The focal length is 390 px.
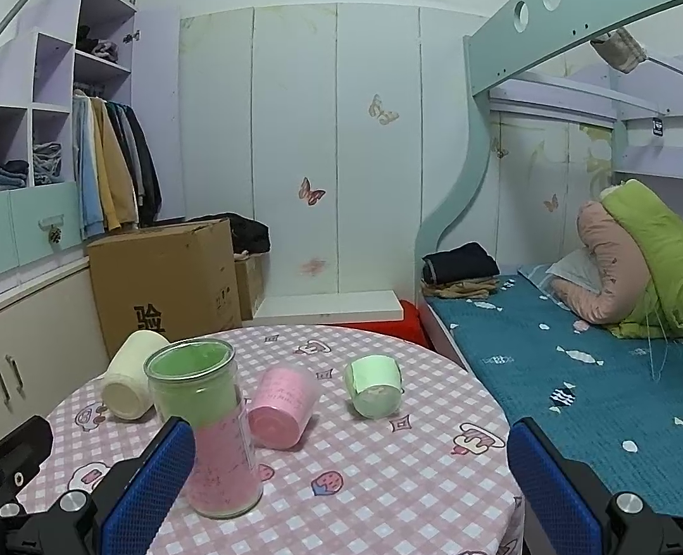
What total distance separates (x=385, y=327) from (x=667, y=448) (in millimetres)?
1162

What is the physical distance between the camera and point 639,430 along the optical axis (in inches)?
25.93

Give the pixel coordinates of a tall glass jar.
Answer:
(209,430)

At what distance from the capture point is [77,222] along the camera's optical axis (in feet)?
3.908

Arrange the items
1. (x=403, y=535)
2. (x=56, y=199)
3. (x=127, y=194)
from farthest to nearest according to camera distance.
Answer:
1. (x=127, y=194)
2. (x=56, y=199)
3. (x=403, y=535)

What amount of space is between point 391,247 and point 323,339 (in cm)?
130.1

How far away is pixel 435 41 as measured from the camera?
1604mm

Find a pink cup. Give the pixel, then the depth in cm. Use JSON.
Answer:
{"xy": [281, 416], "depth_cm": 33.5}

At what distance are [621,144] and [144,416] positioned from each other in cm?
235.3

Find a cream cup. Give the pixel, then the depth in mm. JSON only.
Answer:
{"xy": [131, 377], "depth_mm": 377}

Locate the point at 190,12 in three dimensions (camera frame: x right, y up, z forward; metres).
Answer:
(-0.754, 1.351, 1.527)

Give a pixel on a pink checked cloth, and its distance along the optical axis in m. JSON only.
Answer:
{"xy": [380, 533], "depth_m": 0.243}

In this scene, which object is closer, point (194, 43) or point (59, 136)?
point (59, 136)

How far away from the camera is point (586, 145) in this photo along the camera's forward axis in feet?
5.603

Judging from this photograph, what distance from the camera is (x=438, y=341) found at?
4.794 ft

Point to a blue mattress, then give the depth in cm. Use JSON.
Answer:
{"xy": [632, 399], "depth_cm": 77.8}

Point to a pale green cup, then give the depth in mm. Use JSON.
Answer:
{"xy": [375, 385], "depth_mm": 374}

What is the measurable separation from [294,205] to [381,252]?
468 mm

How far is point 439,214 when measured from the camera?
179.7 centimetres

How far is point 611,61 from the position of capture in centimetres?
74.3

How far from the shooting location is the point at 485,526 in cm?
23.5

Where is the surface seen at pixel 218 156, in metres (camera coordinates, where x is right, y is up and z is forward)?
(-0.579, 0.578, 1.726)

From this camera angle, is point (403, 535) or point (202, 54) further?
point (202, 54)
